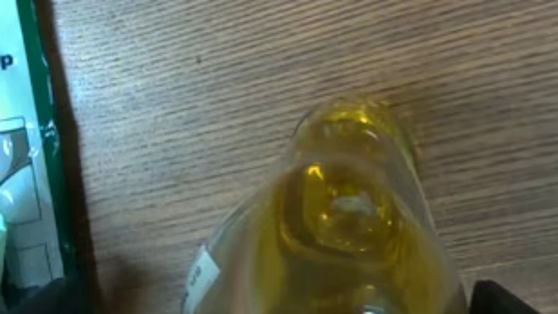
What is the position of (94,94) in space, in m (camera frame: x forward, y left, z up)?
(0.221, 0.070, 0.024)

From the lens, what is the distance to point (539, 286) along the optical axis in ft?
0.69

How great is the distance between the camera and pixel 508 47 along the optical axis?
193 millimetres

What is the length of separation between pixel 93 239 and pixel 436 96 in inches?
5.57

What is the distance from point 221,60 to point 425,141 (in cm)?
7.8

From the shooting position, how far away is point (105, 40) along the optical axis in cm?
21.6

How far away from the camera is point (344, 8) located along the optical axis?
19.9 cm

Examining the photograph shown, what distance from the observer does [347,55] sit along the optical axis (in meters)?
0.20

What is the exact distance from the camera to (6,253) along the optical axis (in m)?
0.22

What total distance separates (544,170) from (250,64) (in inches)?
4.23

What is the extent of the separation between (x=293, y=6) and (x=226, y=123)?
0.05 m

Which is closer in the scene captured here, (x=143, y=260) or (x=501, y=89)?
(x=501, y=89)

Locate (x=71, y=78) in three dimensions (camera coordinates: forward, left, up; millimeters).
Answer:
(221, 79, 30)

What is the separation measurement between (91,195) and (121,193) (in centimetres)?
1.3

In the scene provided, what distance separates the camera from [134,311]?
0.778ft

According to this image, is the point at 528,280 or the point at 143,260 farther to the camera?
the point at 143,260

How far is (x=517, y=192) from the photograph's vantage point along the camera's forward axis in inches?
7.99

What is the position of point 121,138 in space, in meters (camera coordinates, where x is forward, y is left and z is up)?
(0.223, 0.060, 0.008)

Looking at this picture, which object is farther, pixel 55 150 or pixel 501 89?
pixel 55 150

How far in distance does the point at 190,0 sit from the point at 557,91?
130mm

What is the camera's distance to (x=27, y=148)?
0.702 ft
